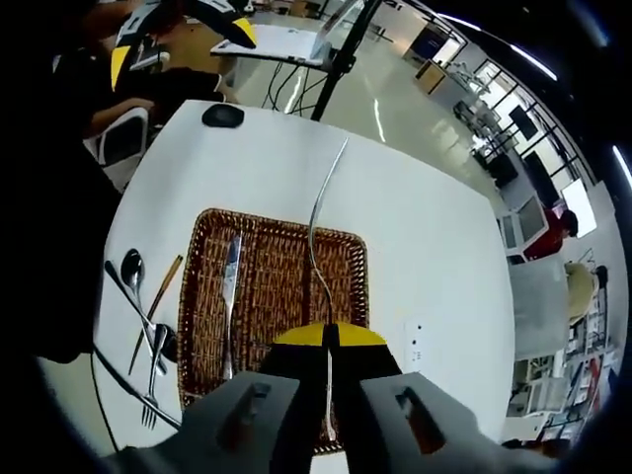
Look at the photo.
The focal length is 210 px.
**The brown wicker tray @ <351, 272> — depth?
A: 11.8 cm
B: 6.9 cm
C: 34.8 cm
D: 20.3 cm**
C

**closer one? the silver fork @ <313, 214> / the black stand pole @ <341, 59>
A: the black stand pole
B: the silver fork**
B

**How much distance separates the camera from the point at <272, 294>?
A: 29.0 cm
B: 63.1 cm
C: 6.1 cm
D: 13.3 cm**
A

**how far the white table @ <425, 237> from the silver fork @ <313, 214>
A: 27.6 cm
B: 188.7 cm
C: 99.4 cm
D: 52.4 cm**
A

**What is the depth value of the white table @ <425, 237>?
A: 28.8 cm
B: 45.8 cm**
B

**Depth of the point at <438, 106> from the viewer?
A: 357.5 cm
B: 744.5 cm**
A

